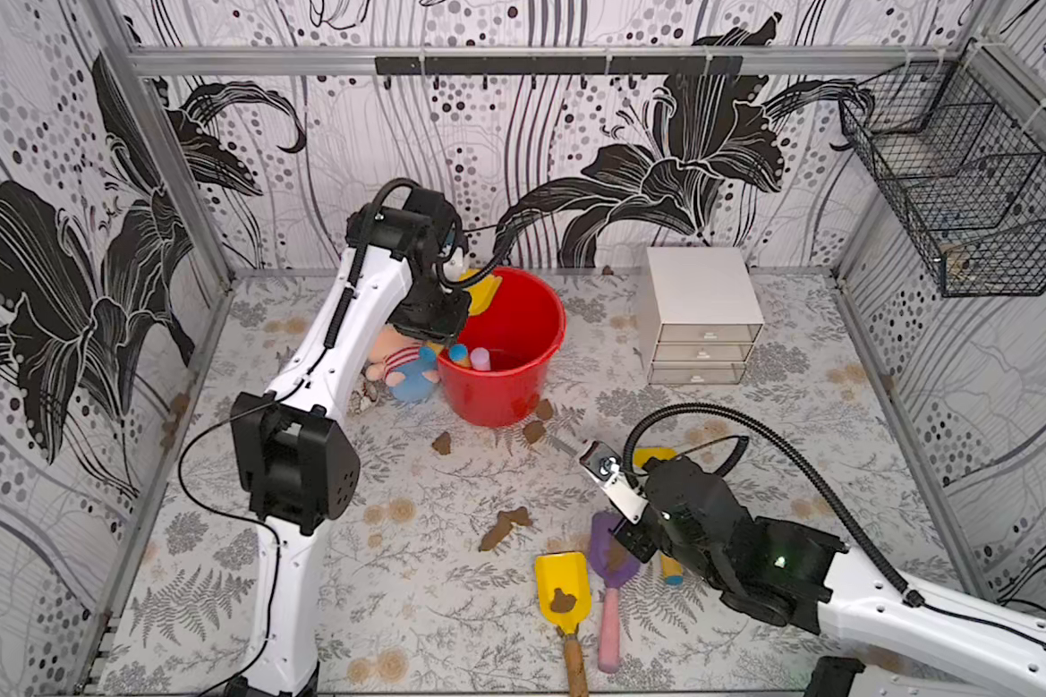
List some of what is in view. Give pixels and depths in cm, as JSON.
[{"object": "yellow trowel wooden handle", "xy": [564, 579], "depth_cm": 86.3}, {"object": "white mini drawer cabinet", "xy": [701, 318], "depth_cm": 97.2}]
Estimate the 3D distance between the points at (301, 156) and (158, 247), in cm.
27.4
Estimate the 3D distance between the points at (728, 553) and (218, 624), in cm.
64.9
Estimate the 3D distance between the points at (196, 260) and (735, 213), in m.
0.977
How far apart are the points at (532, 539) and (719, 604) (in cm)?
25.6
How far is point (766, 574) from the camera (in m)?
0.555
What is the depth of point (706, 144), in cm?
107.9
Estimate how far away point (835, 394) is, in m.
1.063
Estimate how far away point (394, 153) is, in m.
1.082
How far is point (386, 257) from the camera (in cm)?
62.8
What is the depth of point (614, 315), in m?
1.177
